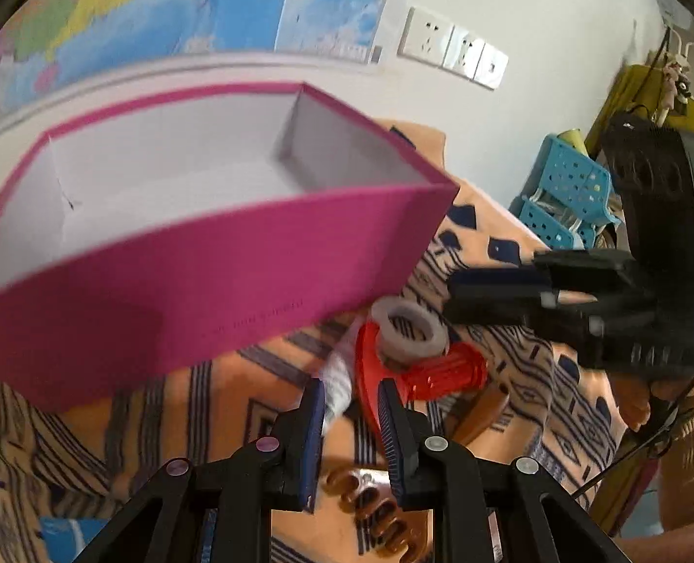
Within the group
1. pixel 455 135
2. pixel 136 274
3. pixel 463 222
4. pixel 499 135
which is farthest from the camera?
pixel 499 135

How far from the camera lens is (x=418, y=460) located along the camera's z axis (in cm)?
6.9

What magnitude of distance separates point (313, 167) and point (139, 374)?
264 mm

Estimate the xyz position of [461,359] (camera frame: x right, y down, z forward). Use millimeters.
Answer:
(71, 48, 172)

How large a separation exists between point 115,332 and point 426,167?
20.5cm

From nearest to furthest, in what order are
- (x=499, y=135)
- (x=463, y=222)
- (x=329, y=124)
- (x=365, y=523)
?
(x=365, y=523), (x=329, y=124), (x=463, y=222), (x=499, y=135)

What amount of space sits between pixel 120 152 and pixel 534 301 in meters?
0.361

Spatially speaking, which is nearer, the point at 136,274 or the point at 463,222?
the point at 136,274

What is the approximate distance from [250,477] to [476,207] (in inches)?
16.83

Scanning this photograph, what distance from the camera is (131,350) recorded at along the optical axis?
12.0 centimetres

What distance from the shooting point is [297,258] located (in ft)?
0.473

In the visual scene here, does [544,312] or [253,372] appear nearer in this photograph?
[544,312]

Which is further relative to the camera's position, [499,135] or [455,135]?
[499,135]

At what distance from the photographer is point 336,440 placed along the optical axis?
151 mm

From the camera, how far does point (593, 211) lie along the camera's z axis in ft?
1.935

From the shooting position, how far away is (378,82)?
36.5cm

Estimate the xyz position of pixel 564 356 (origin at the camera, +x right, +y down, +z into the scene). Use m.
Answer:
(0.215, 0.069, 0.233)

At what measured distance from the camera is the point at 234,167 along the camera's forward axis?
319 mm

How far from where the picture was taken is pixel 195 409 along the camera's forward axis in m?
0.144

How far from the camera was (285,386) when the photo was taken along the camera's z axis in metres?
0.169

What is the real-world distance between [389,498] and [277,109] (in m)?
0.367

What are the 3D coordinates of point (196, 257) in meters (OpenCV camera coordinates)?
(-0.059, -0.011, 0.109)

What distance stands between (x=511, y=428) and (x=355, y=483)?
122 millimetres
